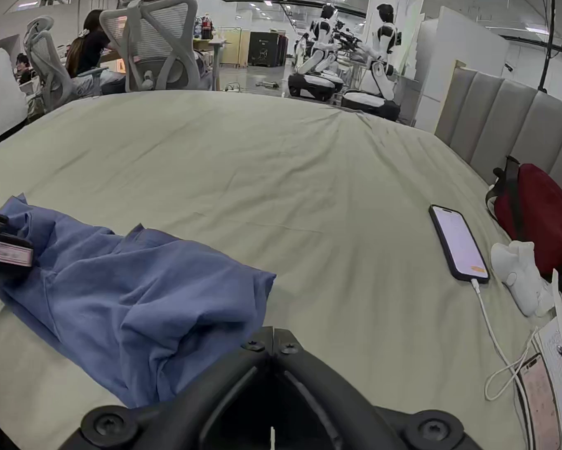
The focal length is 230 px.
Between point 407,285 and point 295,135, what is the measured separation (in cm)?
42.6

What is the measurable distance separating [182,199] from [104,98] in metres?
1.057

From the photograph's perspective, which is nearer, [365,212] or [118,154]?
[365,212]

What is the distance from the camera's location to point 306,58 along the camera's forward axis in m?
3.116

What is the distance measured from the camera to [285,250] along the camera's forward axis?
0.258m

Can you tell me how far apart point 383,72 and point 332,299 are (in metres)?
2.927

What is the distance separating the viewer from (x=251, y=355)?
78 millimetres

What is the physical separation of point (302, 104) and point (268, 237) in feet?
2.376

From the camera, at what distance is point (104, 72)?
1.127 metres

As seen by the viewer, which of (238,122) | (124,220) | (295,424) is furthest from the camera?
(238,122)

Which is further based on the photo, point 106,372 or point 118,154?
point 118,154

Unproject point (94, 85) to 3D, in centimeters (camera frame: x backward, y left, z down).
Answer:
(-108.6, 127.9, -96.6)

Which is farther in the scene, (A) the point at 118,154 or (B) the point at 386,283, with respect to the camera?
(A) the point at 118,154

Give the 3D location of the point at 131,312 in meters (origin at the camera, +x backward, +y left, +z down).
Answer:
(-0.116, 0.090, 0.052)

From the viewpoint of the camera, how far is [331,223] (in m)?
0.305

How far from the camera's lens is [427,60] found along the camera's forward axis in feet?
6.602

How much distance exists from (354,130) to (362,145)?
12.1 centimetres

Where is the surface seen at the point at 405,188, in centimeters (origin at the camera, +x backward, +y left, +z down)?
(-41.1, -24.1, -7.1)

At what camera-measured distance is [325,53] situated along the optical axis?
284.2cm

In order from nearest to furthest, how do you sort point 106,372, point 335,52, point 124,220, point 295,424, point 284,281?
point 295,424, point 106,372, point 284,281, point 124,220, point 335,52

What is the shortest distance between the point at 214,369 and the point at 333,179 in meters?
0.367

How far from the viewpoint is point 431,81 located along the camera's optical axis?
6.704 feet

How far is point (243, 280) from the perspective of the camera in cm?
16.7
